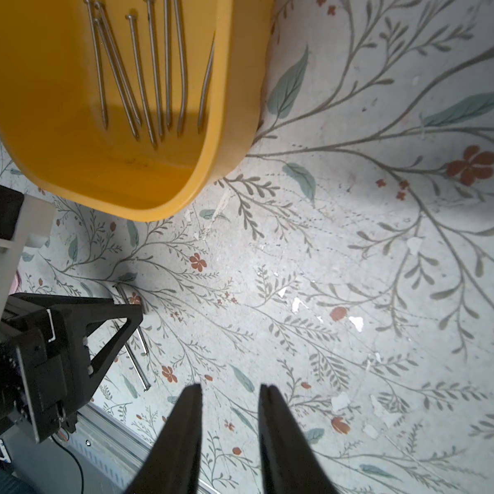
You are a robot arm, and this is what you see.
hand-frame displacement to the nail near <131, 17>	0.065 metres left; 0.127 metres up; 0.147 metres forward
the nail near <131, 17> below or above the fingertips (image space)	above
